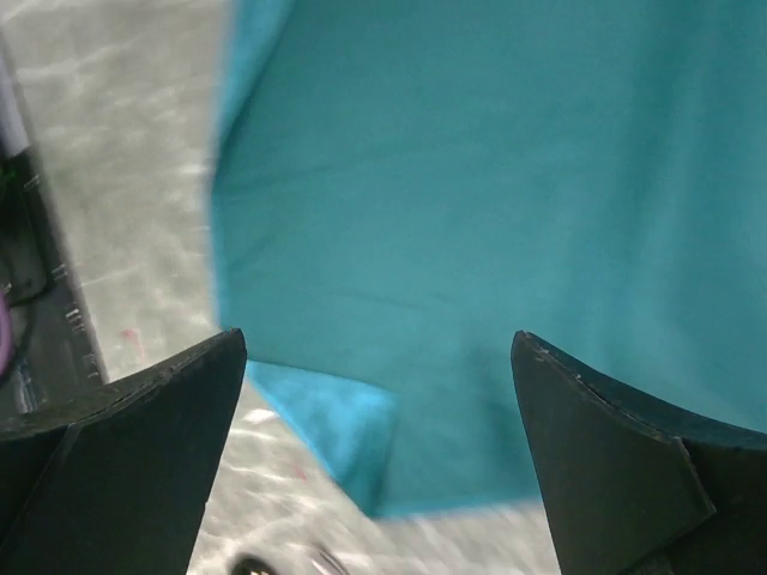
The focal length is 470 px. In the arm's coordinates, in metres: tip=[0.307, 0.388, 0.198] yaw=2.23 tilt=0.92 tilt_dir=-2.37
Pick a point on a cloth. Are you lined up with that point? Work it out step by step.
Cloth: at (448, 176)
Going straight down, the gripper lands at: (428, 320)
Offset right in the image ≈ 0.015 m
Offset up in the image ≈ 0.100 m
Image right, in the arm's axes = (cos(yaw), sin(yaw)) = (cos(2.23), sin(2.23)) = (-0.612, 0.790)
Image up, in the arm's axes = (-sin(yaw), cos(yaw)) = (-0.790, -0.612)
Move = offset right · image right + offset up · image up = 0.015 · (-0.612, 0.790) + 0.100 · (-0.790, -0.612) = (-0.088, -0.049) m
Target = tip + move = (0.307, 0.388) + (-0.088, -0.049) = (0.219, 0.339) m
Distance to move = √((-0.088)² + (-0.049)²) = 0.101 m
Lined up (within 0.02 m)? 0.101 ≥ 0.02, so no
